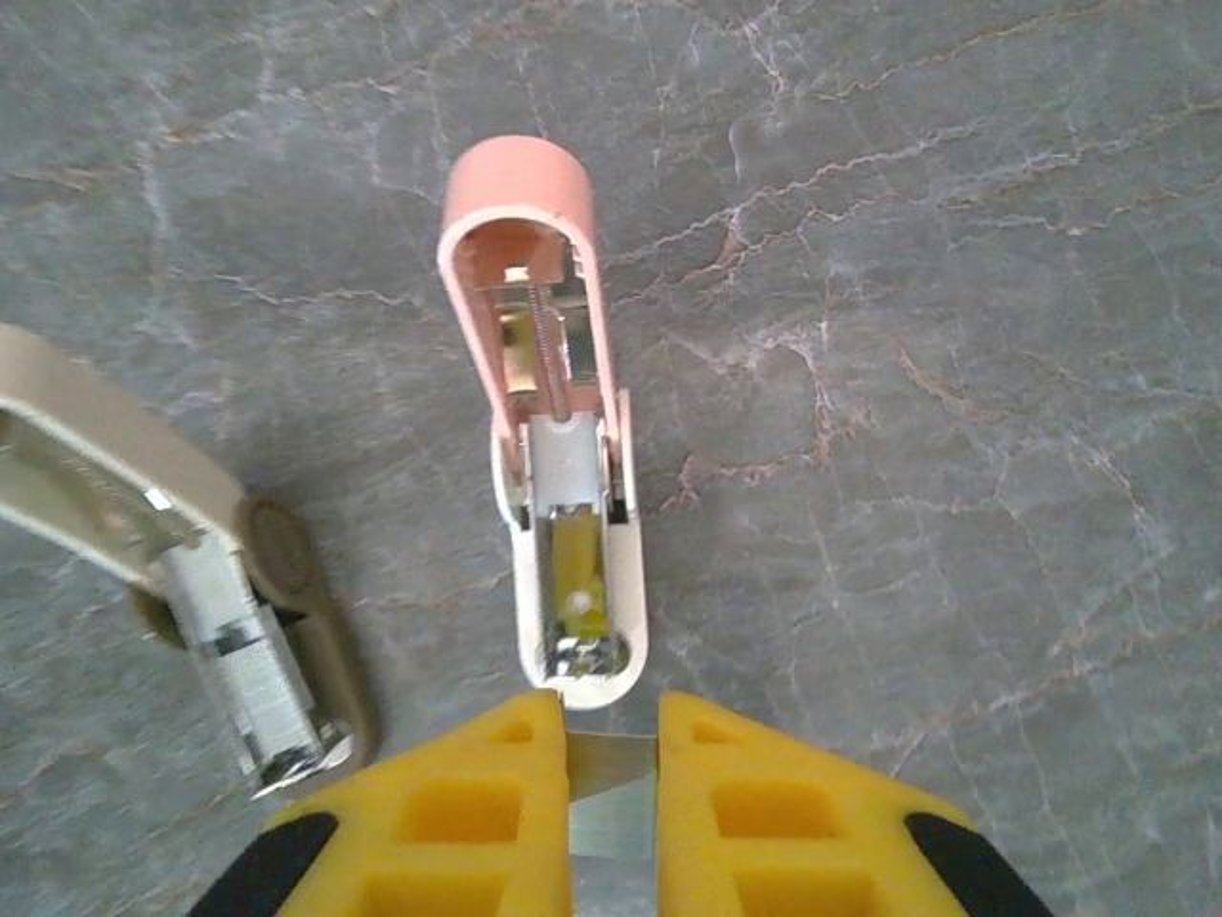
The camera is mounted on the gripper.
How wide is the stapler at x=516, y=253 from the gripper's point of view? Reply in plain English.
The physical width of the stapler at x=516, y=253 comes out to 1.0 inches.

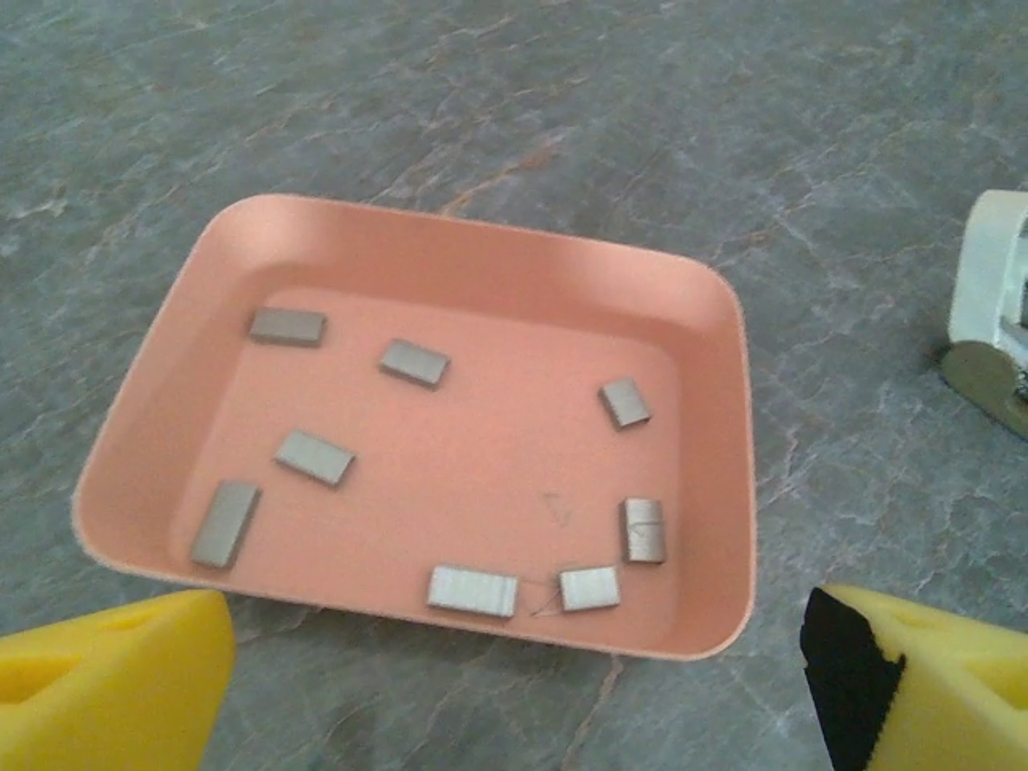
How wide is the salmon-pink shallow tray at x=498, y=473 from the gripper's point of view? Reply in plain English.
The physical width of the salmon-pink shallow tray at x=498, y=473 comes out to 7.2 inches.

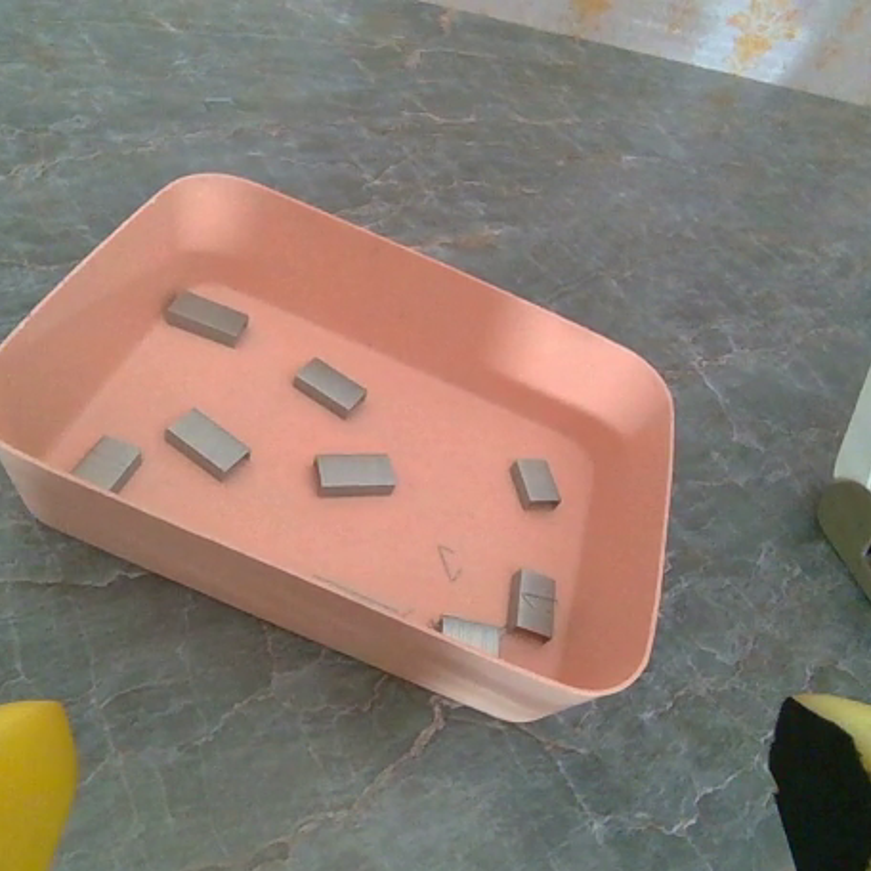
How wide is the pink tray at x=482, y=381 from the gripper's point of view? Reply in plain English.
The physical width of the pink tray at x=482, y=381 comes out to 7.2 inches.

